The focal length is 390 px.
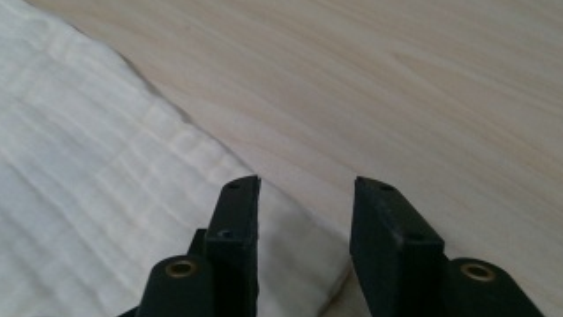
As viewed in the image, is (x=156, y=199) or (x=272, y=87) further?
(x=272, y=87)

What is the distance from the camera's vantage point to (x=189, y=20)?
0.173 m

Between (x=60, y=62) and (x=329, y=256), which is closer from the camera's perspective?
(x=329, y=256)

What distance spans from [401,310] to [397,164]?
0.238 feet

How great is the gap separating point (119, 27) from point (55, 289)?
0.115 m

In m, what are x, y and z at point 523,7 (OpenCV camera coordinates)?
(0.105, -0.066, 0.174)

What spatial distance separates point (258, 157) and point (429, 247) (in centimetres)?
7.9

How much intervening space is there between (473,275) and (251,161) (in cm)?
8.6

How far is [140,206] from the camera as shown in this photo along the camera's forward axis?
12.9cm

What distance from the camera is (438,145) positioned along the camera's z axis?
14.0 centimetres

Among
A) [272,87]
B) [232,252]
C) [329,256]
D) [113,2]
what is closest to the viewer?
[232,252]

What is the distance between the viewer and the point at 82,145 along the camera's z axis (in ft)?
0.464

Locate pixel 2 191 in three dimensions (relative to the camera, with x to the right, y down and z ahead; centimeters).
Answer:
(-10.0, 1.2, 13.3)

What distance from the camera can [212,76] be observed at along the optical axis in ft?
0.514

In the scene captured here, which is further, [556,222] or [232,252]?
[556,222]

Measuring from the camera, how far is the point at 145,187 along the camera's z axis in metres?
0.133

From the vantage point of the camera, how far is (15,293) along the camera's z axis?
0.378 ft

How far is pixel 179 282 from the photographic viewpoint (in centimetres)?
6.3

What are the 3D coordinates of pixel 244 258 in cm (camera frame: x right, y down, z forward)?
(-0.7, 1.8, 7.0)

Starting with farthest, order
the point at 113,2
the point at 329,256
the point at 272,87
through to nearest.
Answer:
the point at 113,2 > the point at 272,87 > the point at 329,256

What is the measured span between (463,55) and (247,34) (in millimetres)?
90

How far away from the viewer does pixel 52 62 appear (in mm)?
162

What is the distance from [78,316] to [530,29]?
0.204m
